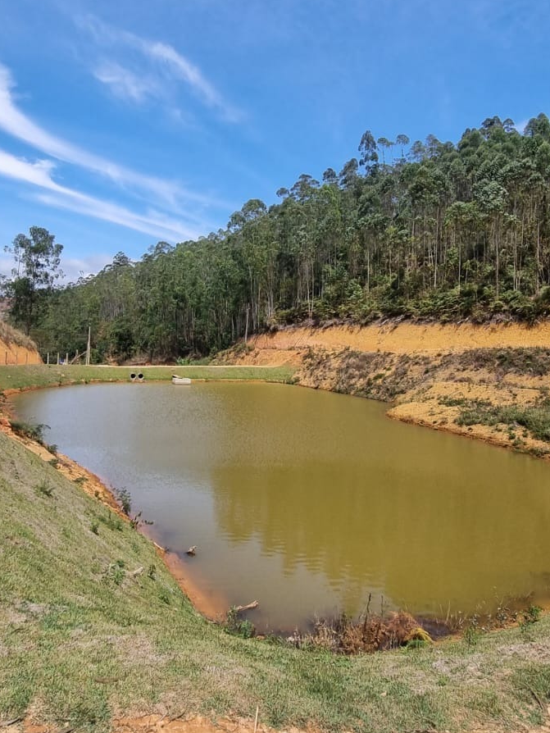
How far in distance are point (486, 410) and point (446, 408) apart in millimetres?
2611

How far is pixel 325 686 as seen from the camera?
211 inches

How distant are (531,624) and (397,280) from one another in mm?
48073

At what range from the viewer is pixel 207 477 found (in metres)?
17.6

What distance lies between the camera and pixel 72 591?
7.22m

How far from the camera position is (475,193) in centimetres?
5858

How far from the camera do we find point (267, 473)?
59.4 feet

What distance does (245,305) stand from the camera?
68662mm

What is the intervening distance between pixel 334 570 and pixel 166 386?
34.6 meters

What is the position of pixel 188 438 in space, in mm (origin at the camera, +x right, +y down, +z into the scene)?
(-3669, 2957, 23829)

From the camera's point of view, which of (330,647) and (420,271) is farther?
(420,271)

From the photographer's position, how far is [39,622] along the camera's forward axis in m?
5.76

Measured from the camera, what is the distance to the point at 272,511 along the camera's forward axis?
1443cm

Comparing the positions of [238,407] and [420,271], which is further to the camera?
[420,271]

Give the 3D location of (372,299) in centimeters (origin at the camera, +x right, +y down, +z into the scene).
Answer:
(955, -672, 5222)

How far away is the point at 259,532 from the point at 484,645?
22.9ft

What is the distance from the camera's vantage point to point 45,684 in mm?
4544

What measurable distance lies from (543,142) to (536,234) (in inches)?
1301

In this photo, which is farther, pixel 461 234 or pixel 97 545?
pixel 461 234

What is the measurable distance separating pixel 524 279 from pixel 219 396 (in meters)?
25.1

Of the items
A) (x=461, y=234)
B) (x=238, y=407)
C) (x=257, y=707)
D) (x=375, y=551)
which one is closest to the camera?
(x=257, y=707)

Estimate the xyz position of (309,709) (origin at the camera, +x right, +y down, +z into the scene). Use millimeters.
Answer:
(301, 2870, 4860)

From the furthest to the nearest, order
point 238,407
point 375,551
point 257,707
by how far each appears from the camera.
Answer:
point 238,407
point 375,551
point 257,707
